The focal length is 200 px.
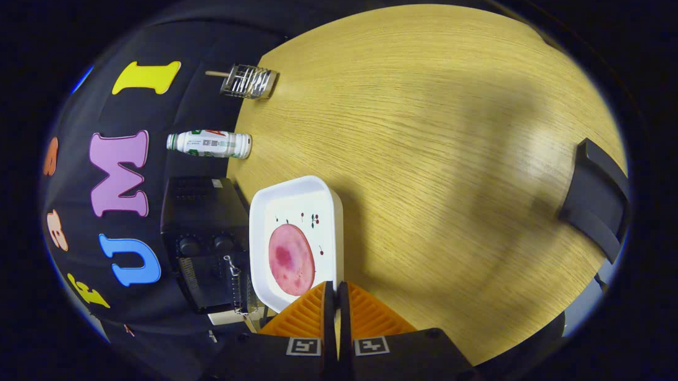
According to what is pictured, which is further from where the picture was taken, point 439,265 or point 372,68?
point 372,68

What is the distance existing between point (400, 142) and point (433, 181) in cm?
5.0

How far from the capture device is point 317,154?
0.828 ft

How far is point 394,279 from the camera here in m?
0.172

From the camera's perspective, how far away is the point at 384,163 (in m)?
0.184

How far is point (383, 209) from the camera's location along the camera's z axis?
0.185 m

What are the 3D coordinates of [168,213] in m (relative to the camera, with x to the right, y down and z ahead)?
(-0.301, 0.041, 0.261)

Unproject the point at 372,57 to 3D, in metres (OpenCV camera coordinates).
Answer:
(0.039, -0.182, 0.188)

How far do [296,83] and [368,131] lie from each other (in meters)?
0.201

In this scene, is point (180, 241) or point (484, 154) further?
point (180, 241)

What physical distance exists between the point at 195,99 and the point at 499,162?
82.8cm

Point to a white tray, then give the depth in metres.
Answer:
(296, 198), 0.211 metres

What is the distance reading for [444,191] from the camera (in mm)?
145

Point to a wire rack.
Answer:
(248, 82)

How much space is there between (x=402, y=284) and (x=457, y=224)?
8.4 centimetres

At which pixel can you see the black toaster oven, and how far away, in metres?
(204, 239), 0.276 metres

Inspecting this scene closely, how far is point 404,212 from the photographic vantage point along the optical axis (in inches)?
6.66

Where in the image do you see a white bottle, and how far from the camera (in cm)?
(210, 144), 35.4 cm

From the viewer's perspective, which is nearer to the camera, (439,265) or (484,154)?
(484,154)

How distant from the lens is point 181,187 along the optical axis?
360 millimetres

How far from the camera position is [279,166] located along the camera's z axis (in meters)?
0.320
